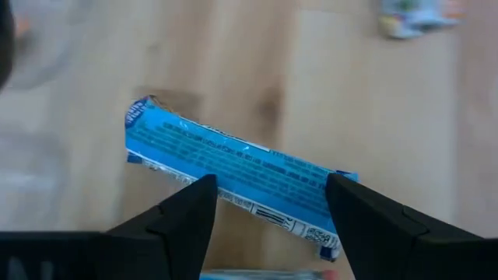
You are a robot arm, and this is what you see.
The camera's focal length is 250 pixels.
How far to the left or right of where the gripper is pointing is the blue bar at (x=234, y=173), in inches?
left: 0.7

